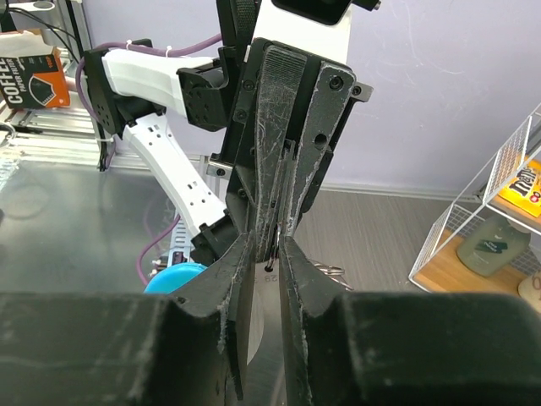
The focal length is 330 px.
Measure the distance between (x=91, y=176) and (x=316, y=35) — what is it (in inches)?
26.06

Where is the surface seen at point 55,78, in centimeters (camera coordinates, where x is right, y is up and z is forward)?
(-51.7, 29.7, 78.2)

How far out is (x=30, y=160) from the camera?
27.72 inches

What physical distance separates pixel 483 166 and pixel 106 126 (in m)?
0.907

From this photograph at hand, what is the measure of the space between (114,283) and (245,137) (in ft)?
1.546

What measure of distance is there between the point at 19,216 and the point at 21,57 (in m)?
0.376

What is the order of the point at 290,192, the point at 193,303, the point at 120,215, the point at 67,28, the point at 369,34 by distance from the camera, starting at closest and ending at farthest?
the point at 193,303 → the point at 290,192 → the point at 67,28 → the point at 369,34 → the point at 120,215

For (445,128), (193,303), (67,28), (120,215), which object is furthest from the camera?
(445,128)

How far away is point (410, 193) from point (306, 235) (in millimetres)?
346

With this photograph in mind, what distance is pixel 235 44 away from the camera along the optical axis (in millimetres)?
272

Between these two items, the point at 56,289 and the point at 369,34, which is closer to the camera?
the point at 56,289

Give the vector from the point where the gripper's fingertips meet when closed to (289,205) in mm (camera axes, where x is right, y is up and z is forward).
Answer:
(12, 16, 22)

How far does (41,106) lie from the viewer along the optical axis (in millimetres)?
810

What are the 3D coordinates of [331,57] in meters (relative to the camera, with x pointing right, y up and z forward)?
(0.035, 0.085, 0.194)

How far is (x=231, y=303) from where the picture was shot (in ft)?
0.255

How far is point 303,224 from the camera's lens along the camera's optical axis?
722 millimetres

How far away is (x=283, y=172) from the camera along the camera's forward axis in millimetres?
176

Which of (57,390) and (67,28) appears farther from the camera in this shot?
(67,28)

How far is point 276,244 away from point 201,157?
0.668m

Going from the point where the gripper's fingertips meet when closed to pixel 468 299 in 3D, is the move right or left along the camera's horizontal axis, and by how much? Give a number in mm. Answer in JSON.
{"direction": "right", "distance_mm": 24}

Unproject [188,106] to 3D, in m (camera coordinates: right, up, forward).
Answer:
(-0.084, 0.097, 0.336)

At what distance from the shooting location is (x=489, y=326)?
3.3cm

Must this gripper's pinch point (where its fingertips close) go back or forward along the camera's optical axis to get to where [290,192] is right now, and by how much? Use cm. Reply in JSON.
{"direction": "forward", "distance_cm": 2.4}

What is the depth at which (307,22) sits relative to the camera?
0.187 m

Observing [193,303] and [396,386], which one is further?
[193,303]

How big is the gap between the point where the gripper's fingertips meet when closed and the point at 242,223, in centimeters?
5.8

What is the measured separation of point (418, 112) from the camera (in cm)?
74.4
